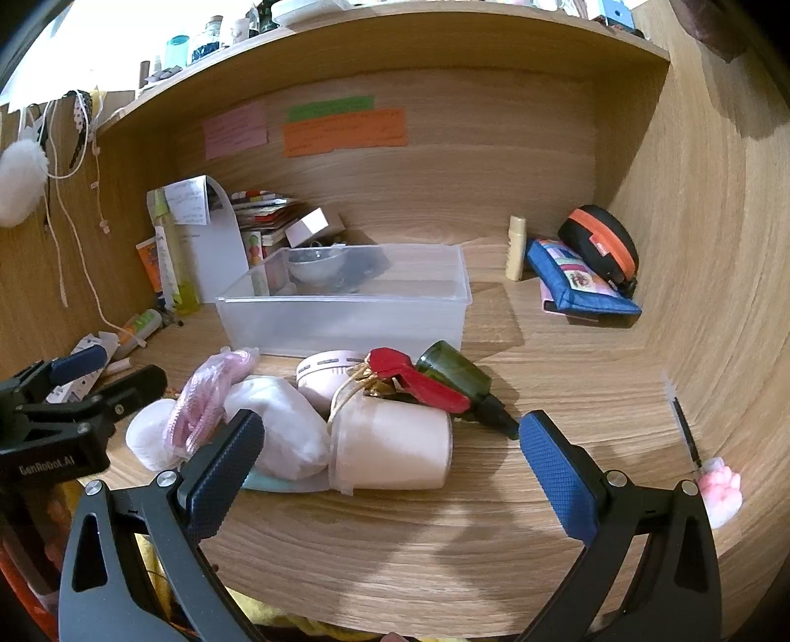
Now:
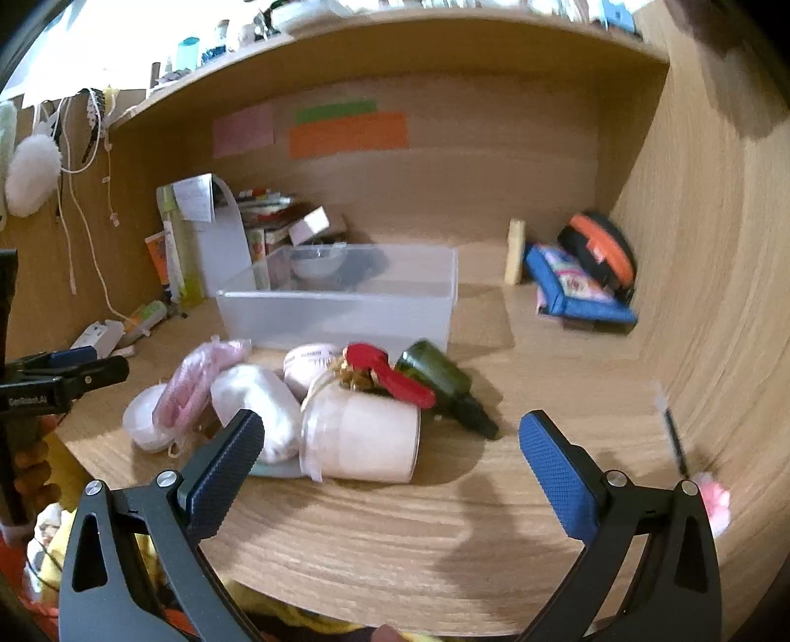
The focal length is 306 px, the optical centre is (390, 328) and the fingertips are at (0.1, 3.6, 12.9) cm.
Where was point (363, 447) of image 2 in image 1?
[395, 457]
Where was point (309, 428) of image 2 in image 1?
[338, 442]
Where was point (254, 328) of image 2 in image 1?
[259, 335]
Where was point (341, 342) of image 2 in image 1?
[359, 348]
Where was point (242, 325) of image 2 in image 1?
[246, 332]
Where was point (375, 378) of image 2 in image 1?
[396, 384]
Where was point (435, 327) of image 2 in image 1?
[446, 327]
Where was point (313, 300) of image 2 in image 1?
[321, 303]
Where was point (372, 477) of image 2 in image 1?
[403, 486]
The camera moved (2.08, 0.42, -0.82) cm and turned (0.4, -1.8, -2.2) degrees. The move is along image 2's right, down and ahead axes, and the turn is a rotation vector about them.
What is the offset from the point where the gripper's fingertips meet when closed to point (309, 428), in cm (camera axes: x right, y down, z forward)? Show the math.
Match in image 1: (338, 442)
Lens distortion: too large to triangulate
Depth ≈ 16.3 cm
Right of the camera ≈ -4.6 cm
Down from the camera ≈ 5.7 cm
From the fingertips = (right, down, depth) - fingertips = (-4.6, 5.7, 16.3) - (0.1, 3.6, 12.9) = (-4.7, 2.1, 3.4) cm
Would closing now pinch that exact spot? no
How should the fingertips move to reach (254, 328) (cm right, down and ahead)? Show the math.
Match in image 1: (259, 335)
Lens distortion: too large to triangulate
Depth ≈ 32.4 cm
Right of the camera ≈ -15.5 cm
Down from the camera ≈ 0.0 cm
From the fingertips = (right, down, depth) - fingertips = (-15.5, 0.0, 32.4) - (0.1, 3.6, 12.9) = (-15.6, -3.6, 19.5) cm
Would closing now pinch that exact spot? no
